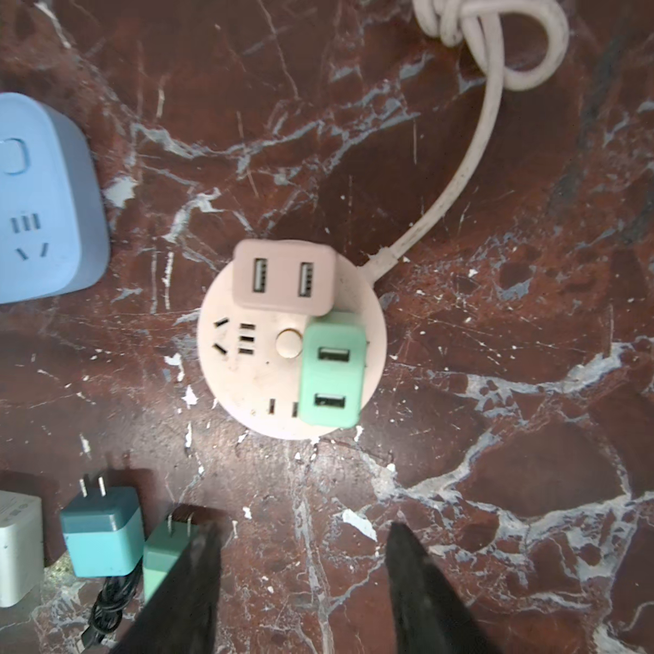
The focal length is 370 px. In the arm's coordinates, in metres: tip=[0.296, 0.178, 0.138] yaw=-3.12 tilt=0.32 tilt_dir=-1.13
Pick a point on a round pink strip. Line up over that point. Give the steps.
Round pink strip: at (253, 385)
Spot straight below the gripper: (315, 433)
Error right in the image ≈ -0.037 m
Error up in the image ≈ 0.004 m
Image right, in the arm's axes = (cos(yaw), sin(yaw)) = (cos(-3.12), sin(-3.12)) = (-1.000, -0.022)
Image up, in the arm's axes = (-sin(yaw), cos(yaw)) = (0.022, -1.000)
Move = error right · image right + error up · image up = -0.037 · (-1.000, -0.022) + 0.004 · (0.022, -1.000) = (0.037, -0.003) m
Target = tip + move = (0.296, 0.178) + (0.037, -0.003) = (0.333, 0.175) m
Length of the move = √(0.037² + (-0.003)²) = 0.037 m
Lined up before the move (within 0.02 m)? 0.037 ≥ 0.02, so no
